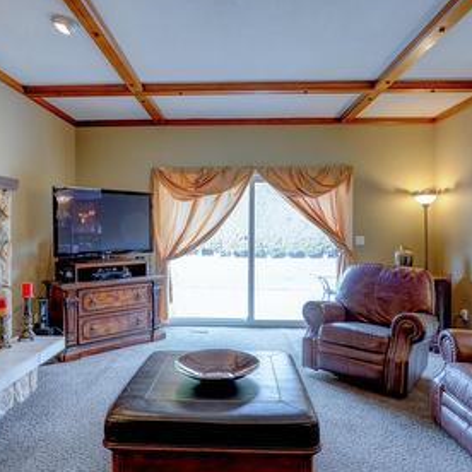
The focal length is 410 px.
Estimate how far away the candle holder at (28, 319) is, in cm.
323.8
